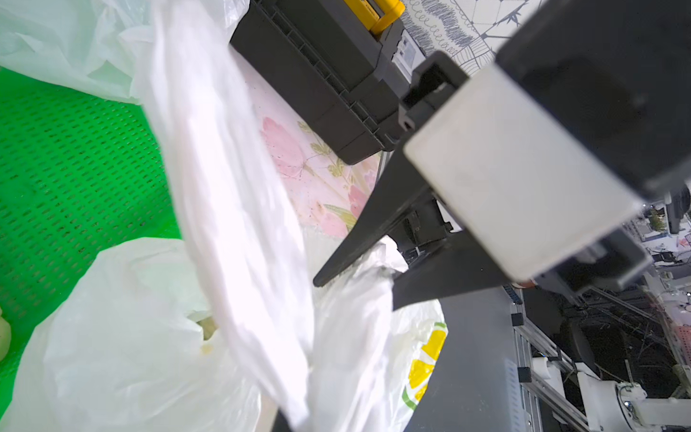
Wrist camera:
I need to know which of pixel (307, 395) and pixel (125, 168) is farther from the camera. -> pixel (125, 168)
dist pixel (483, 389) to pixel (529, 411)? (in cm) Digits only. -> 18.3
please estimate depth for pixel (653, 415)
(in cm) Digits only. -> 91.2
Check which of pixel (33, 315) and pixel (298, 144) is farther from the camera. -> pixel (298, 144)
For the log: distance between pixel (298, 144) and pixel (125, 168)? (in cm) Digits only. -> 27.8
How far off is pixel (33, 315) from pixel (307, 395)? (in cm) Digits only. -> 31.0
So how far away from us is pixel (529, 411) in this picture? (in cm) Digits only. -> 79.7
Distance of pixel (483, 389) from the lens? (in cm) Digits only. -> 70.0
